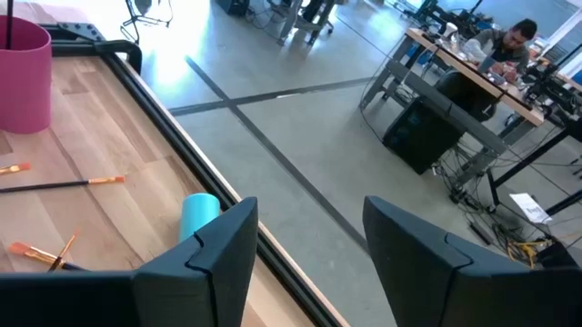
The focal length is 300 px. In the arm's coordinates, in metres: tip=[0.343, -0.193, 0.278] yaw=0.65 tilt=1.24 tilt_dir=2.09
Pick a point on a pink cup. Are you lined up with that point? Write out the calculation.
Pink cup: pixel (25, 60)
Going straight down, the gripper lands: below the picture
Gap right in the picture ≈ -0.275 m
Gap up in the picture ≈ 0.255 m
Picture right, in the arm's axes = (cos(yaw), sin(yaw)) = (cos(0.65), sin(0.65)) = (0.796, 0.605)
Picture up, in the arm's axes = (-sin(yaw), cos(yaw)) = (-0.605, 0.796)
Move = gap right × picture right + gap up × picture up = -0.275 × (0.796, 0.605) + 0.255 × (-0.605, 0.796) = (-0.373, 0.037) m
Target = tip + move = (0.343, -0.193) + (-0.373, 0.037) = (-0.030, -0.156) m
Length of the move = √((-0.373)² + 0.037²) = 0.375 m
Lined up (within 0.02 m)? 0.375 ≥ 0.02, so no
